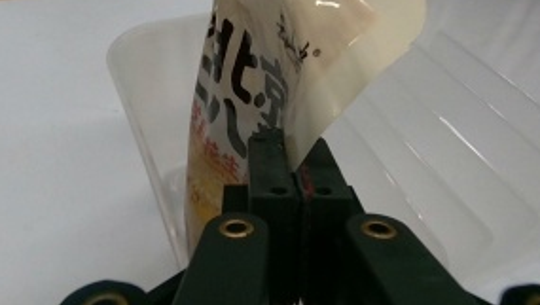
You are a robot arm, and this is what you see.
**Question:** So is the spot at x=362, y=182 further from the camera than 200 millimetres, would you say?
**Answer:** Yes.

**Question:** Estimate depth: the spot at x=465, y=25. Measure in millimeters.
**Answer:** I'd estimate 263 millimetres.

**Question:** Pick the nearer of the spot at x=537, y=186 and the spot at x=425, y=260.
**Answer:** The spot at x=425, y=260, by the look of it.

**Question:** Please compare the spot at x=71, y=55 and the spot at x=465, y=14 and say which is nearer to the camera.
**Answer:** The spot at x=465, y=14 is closer.

